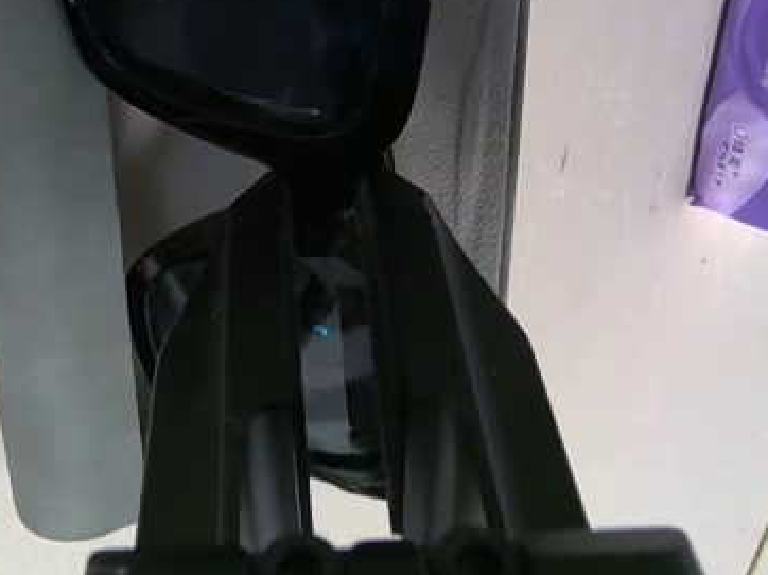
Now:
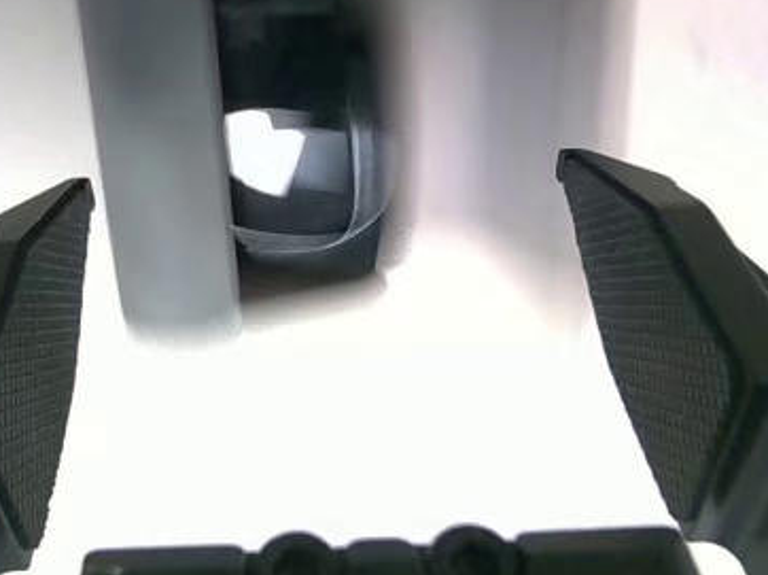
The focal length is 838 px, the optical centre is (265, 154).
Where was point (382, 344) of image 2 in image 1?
hidden
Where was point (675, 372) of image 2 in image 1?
on the gripper
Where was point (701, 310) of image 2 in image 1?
on the gripper
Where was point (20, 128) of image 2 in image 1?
out of view
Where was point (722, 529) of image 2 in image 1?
on the gripper
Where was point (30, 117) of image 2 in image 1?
out of view
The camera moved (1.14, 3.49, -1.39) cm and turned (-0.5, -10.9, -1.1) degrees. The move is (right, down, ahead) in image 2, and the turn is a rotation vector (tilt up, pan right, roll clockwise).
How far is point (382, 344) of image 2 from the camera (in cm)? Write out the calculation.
Same point in image 1: hidden, so can't triangulate
Depth by eye: about 21.0 cm
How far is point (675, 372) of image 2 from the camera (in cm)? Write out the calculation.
Same point in image 1: it moves with the camera, so can't triangulate
Depth by eye: about 9.1 cm
